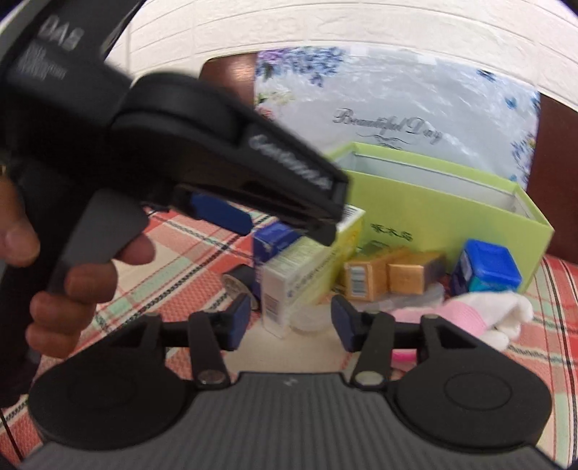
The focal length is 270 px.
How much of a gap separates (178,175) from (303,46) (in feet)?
1.383

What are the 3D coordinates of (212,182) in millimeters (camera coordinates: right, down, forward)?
(-25, -17, 84)

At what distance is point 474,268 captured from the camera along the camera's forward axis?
0.187 m

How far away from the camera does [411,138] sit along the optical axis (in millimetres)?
351

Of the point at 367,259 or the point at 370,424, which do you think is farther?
the point at 367,259

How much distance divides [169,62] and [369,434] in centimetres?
76.1

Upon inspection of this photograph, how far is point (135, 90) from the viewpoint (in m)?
0.055

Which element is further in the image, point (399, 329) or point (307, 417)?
point (399, 329)

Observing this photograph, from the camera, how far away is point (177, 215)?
35.9cm

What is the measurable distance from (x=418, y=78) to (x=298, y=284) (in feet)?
1.109

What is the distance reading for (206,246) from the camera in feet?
0.976

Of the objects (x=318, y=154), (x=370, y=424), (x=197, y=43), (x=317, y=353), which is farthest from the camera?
(x=197, y=43)

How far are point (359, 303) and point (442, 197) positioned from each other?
128mm

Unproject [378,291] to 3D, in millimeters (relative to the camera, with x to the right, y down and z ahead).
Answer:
(68, 44, 199)

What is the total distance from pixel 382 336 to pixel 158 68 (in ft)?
2.562

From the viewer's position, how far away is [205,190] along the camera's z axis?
0.094 metres

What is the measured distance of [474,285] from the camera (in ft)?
0.605

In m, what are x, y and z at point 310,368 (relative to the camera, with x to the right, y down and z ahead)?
(0.014, 0.092, 0.170)

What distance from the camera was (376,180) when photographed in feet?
0.823

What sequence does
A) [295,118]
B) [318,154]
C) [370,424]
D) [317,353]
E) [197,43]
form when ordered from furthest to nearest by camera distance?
[197,43]
[295,118]
[317,353]
[318,154]
[370,424]

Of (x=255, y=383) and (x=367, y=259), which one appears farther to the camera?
(x=367, y=259)

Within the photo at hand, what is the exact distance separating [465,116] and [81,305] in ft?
1.434

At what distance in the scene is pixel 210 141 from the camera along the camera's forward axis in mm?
62
